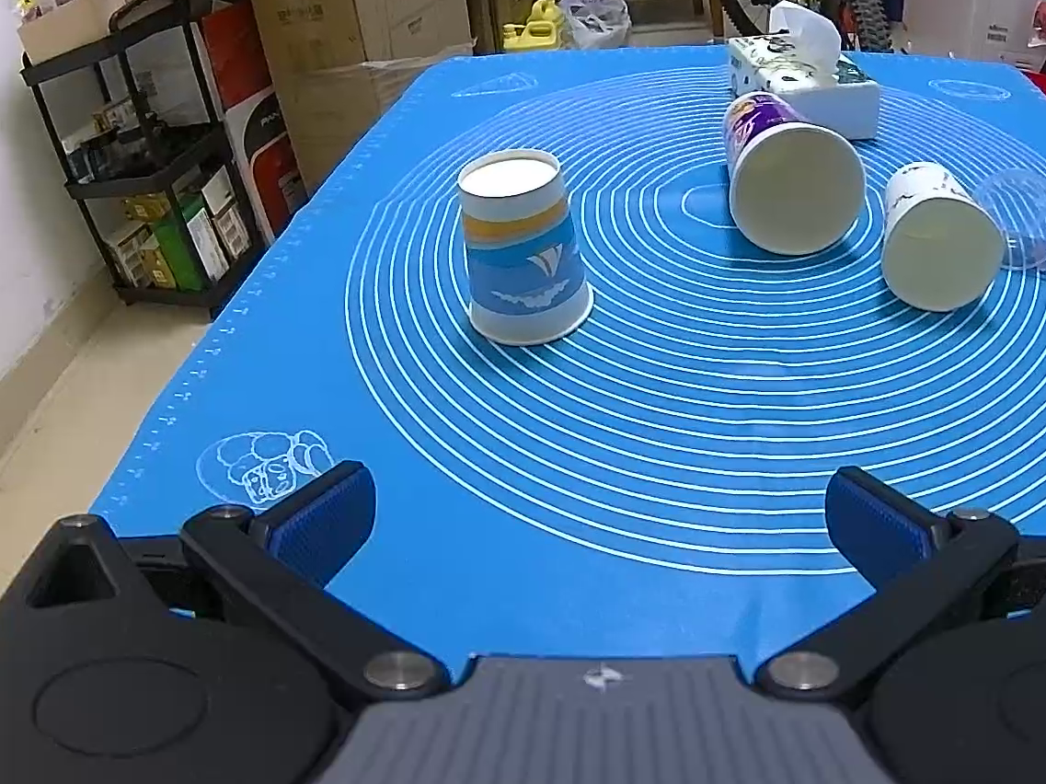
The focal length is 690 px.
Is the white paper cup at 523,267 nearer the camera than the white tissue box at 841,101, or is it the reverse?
The white paper cup.
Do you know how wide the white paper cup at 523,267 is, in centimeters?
Approx. 5.6 cm.
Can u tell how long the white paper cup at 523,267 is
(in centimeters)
Approx. 10.1 cm.
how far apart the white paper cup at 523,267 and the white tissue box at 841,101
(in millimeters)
Approx. 305 mm.
